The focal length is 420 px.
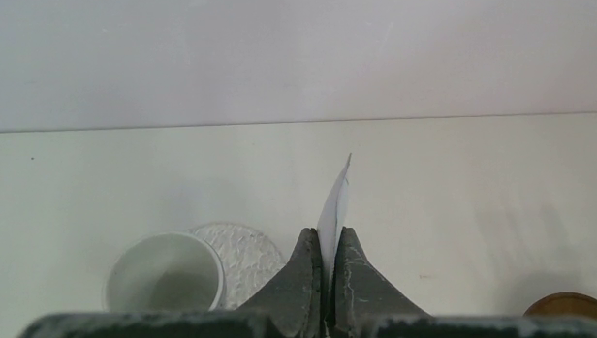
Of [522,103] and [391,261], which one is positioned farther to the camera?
[522,103]

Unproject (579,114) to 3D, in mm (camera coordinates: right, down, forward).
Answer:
(327, -64, 458)

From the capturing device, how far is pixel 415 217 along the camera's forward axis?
38.0cm

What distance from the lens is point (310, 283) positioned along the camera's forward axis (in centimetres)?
9.3

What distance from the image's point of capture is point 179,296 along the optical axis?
315 millimetres

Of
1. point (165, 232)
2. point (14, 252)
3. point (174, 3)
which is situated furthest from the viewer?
point (14, 252)

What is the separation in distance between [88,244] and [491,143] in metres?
0.399

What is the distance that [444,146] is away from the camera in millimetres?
427

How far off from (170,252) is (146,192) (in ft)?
0.424

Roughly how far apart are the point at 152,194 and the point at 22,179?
0.116 m

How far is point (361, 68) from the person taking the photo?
1.262 feet

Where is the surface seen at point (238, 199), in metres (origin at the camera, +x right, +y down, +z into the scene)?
(-0.053, 0.028, 0.387)

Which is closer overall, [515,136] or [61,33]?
[61,33]

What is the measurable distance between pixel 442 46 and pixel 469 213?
15.7cm

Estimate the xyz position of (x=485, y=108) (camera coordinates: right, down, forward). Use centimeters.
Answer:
(20.5, -6.6, 44.2)

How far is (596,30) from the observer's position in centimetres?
36.0

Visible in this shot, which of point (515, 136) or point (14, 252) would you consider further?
point (515, 136)

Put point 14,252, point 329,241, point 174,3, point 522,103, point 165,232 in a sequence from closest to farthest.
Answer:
point 329,241 < point 165,232 < point 174,3 < point 14,252 < point 522,103

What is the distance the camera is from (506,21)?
349 mm

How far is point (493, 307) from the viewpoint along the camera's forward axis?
333mm

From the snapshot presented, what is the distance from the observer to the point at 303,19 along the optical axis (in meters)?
0.338

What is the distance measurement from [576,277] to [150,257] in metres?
0.355

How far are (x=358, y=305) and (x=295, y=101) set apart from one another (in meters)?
0.349
